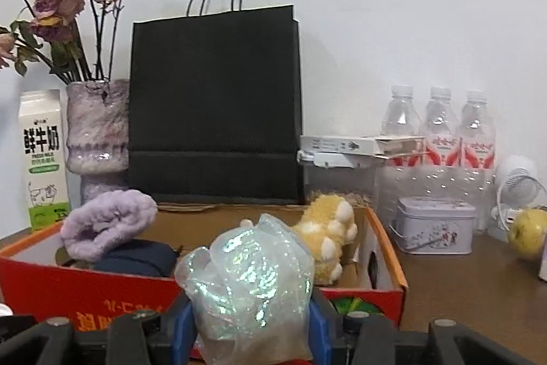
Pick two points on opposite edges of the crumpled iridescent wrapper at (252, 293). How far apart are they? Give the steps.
Physical span ~ 5.0 cm
Edge pixels: (231, 229), (275, 364)
Apparent span = sqrt((275 - 231)**2 + (364 - 229)**2) = 142 px
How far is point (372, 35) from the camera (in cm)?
57.5
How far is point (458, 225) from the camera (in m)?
0.481
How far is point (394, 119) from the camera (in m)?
0.581
